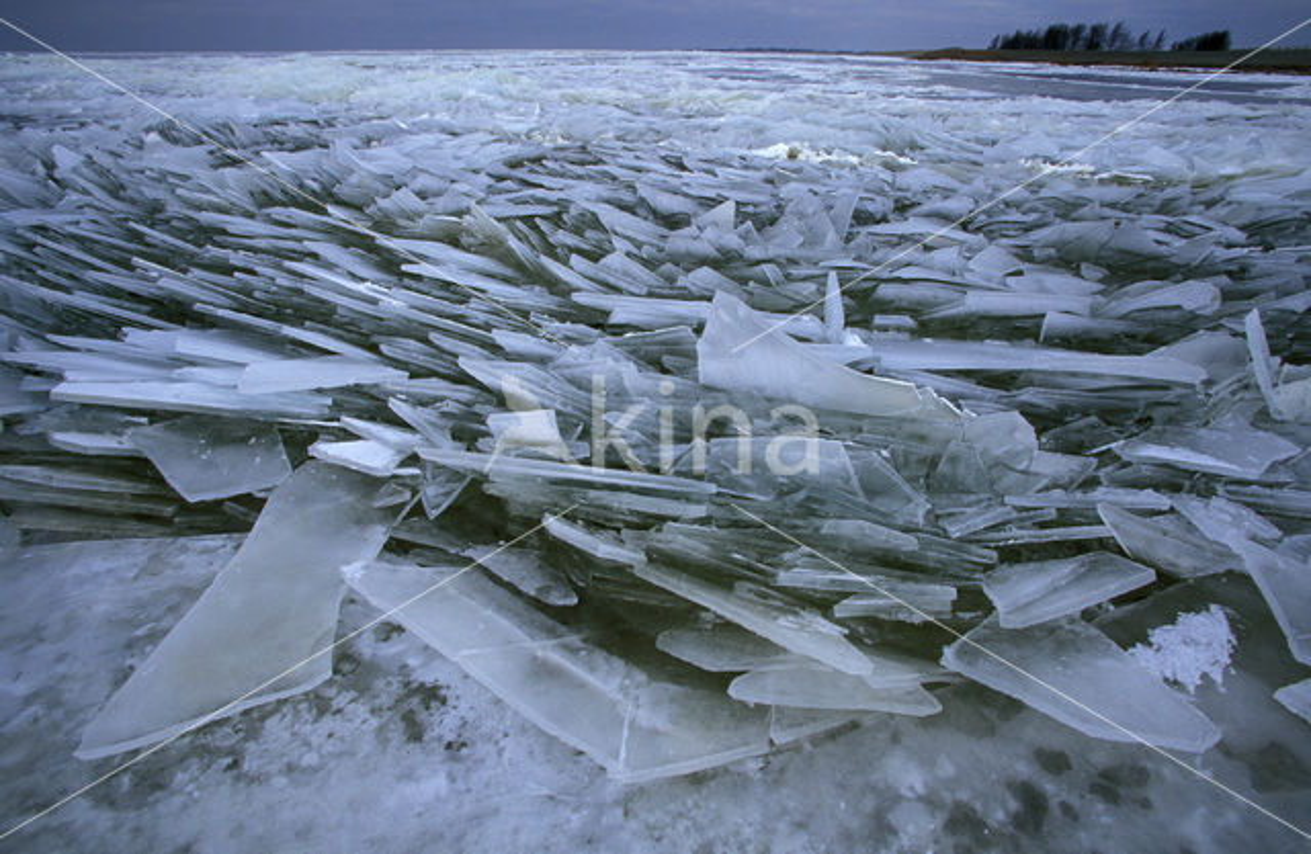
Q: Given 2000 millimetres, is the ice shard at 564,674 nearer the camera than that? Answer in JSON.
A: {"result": true}
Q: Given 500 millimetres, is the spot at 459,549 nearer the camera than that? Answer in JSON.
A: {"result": false}
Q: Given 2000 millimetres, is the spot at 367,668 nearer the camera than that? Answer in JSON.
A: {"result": true}
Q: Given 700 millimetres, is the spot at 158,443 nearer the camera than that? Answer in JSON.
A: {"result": false}
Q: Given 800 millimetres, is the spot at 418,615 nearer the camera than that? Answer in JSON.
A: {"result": false}
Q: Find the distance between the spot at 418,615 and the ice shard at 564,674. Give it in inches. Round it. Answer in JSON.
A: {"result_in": 10}
